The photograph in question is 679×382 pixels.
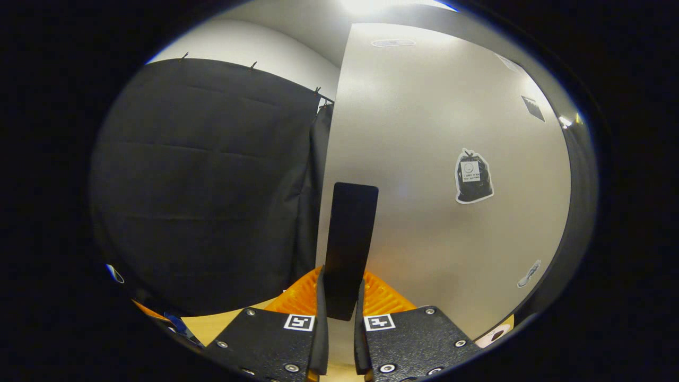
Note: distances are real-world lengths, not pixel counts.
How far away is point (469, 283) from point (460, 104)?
203 millimetres

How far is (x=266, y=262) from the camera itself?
80.0 centimetres

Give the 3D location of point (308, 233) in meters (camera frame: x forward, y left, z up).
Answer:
(0.900, 0.174, -0.237)

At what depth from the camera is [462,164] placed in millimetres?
118

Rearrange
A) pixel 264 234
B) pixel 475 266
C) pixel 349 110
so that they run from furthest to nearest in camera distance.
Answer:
pixel 264 234
pixel 349 110
pixel 475 266

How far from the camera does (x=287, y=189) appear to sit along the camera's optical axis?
878mm

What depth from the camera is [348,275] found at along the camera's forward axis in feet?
0.381

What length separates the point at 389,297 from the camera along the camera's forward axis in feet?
0.272

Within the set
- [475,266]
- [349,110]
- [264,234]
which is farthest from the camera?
[264,234]

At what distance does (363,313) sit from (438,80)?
0.245 m

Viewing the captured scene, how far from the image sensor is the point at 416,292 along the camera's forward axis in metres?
0.126

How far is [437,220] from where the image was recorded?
0.414ft

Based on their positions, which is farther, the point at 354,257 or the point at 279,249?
the point at 279,249

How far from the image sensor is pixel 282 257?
2.831ft

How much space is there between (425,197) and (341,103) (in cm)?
14.3

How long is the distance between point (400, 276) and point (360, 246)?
6.4cm

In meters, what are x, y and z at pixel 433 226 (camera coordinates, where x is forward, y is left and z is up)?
(0.127, -0.079, -0.031)

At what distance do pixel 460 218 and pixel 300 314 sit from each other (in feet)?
0.469

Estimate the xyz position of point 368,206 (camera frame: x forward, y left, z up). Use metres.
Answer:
(0.114, -0.020, -0.009)

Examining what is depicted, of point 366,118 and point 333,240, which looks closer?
point 333,240

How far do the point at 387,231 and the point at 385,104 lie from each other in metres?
0.140

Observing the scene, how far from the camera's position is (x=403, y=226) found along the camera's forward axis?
0.449 feet
